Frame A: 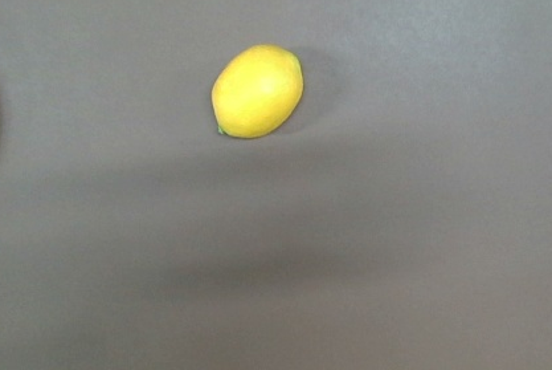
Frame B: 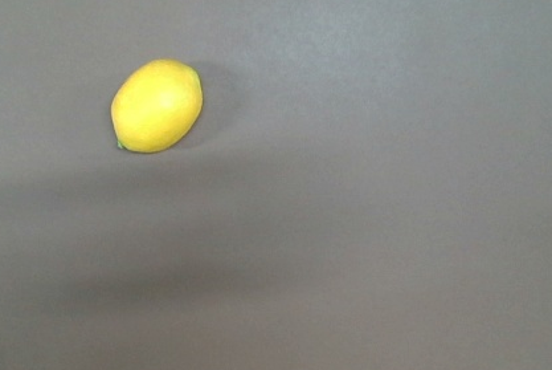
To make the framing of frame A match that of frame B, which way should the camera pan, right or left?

right

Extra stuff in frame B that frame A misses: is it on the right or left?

right

